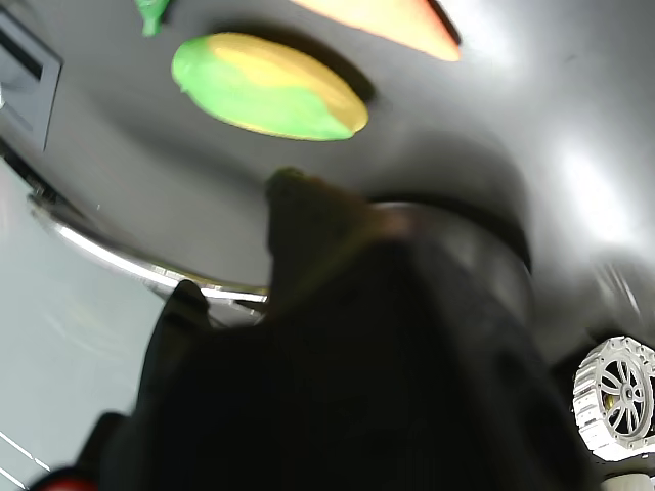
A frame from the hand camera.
Compute the depth of the spot at (x=436, y=132) in camera coordinates. 25.5 cm.
Quick one: depth of the spot at (x=182, y=29)? 25.4 cm.
What is the distance between the camera and the spot at (x=101, y=350)? 59.8 cm.
What's the distance to the spot at (x=479, y=48) from the camera position? 20.2 cm.
Does the spot at (x=420, y=165) lie beyond 50 cm of the camera? (Y/N) N.
what is distance of the spot at (x=438, y=154) to the camera 26.7 cm.
How far does the spot at (x=168, y=35) lie from the point of view of this shot? 26.1 cm.
